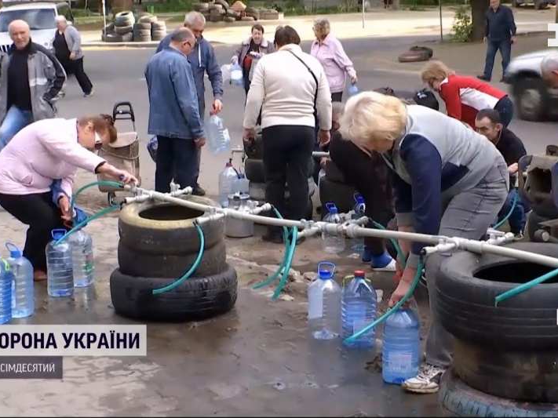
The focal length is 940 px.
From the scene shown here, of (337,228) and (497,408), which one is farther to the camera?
(337,228)

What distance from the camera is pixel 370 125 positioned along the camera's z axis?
4.72 metres

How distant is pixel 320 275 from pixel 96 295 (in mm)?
1997

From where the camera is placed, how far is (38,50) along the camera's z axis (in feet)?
32.0

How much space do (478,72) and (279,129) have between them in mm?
14593

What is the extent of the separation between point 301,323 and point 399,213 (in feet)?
4.50

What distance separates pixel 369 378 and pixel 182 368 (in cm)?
111

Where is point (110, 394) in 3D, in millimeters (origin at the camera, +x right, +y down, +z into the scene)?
(-929, 1024, 5177)

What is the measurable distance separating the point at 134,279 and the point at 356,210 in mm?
2647

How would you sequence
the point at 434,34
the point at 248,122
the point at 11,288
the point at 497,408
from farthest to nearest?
the point at 434,34 > the point at 248,122 > the point at 11,288 > the point at 497,408

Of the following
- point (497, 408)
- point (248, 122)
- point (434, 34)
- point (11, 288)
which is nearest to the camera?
point (497, 408)

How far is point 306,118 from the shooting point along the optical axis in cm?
815

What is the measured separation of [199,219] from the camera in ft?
20.6

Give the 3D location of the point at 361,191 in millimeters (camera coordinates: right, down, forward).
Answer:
(685, -144, 7792)

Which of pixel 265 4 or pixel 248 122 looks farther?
pixel 265 4

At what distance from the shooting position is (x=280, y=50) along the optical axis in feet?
27.1

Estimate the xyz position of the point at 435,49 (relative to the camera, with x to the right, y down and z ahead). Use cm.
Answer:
(450, -457, 2683)

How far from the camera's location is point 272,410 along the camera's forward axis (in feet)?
15.6

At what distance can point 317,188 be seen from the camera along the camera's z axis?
33.6 feet

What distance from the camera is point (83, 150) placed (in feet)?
22.2

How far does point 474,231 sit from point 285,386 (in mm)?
1359

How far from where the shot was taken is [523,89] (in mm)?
15446
